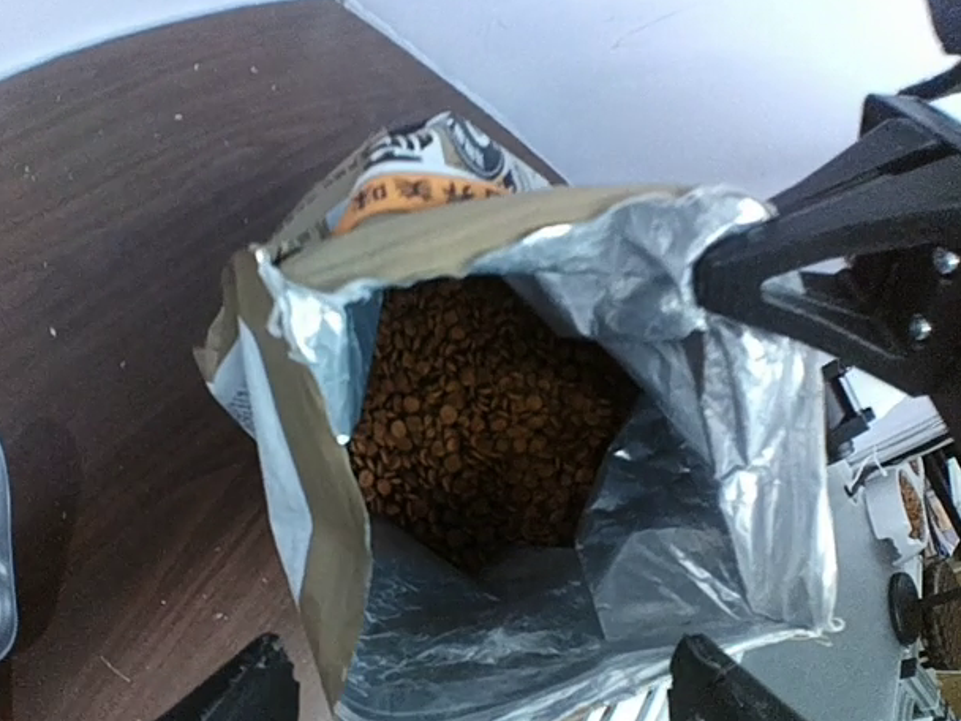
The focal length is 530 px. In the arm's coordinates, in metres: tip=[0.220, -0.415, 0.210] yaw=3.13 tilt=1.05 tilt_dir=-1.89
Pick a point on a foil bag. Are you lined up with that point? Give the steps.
Foil bag: pixel (749, 443)
Where the gripper would land if lowered straight down: (394, 673)
Error right in the picture ≈ 0.075 m
Error up in the picture ≈ 0.057 m
Picture right, in the arm's axes = (cos(yaw), sin(yaw)) = (cos(3.13), sin(3.13)) = (-1.000, 0.012)
Picture up, in the arm's axes = (-sin(yaw), cos(yaw)) = (-0.012, -1.000)
Move = error right · picture right + error up · picture up = 0.075 · (-1.000, 0.012) + 0.057 · (-0.012, -1.000) = (-0.076, -0.056) m
Goal = tip + move = (0.220, -0.415) + (-0.076, -0.056) = (0.144, -0.471) m
Distance to move = √((-0.076)² + (-0.056)²) = 0.094 m
Lined up (within 0.02 m)? 0.094 ≥ 0.02, so no
